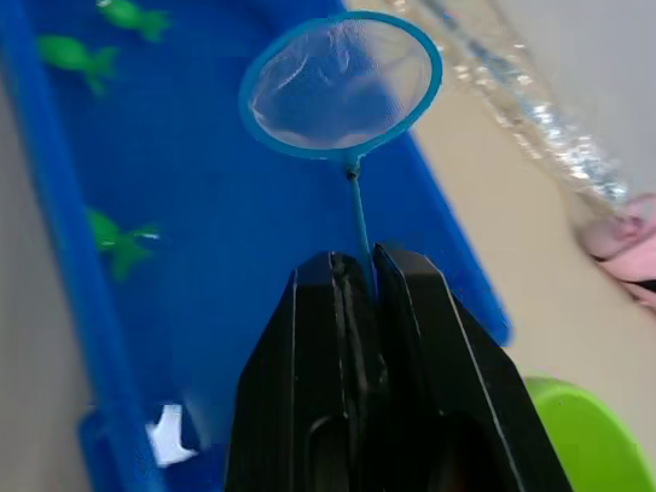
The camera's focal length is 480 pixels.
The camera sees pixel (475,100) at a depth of 18.2 in.
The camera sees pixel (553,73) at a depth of 22.4 in.
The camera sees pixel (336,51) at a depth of 6.9 in.
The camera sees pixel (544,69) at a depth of 22.2 in.
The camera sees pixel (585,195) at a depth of 19.1 in.
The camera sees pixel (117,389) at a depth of 5.3 in.
